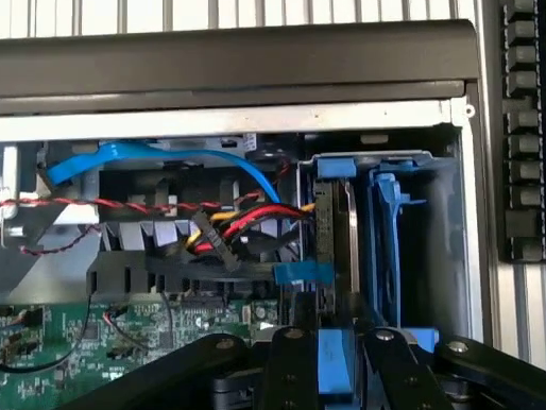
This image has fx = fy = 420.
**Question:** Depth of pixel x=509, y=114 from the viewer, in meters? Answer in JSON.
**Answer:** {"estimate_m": 0.303}

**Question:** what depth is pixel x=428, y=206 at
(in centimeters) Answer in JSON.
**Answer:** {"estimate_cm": 21.2}

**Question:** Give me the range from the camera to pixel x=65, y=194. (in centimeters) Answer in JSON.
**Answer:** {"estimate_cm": 23.0}

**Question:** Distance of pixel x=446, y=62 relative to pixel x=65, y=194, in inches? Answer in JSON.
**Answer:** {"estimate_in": 7.9}

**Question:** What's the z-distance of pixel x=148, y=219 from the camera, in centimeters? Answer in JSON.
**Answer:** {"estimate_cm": 24.2}

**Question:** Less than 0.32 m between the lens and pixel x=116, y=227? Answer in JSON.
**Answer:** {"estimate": true}

